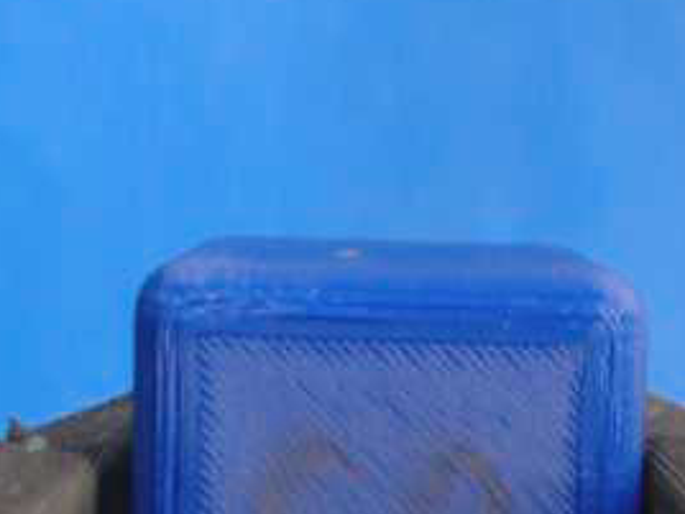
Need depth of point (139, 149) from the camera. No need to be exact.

It's roughly 14 inches from the lens.

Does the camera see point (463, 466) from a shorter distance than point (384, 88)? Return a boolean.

True

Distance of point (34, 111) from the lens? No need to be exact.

It's about 14 inches away.

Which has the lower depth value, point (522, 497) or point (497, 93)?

That's point (522, 497).

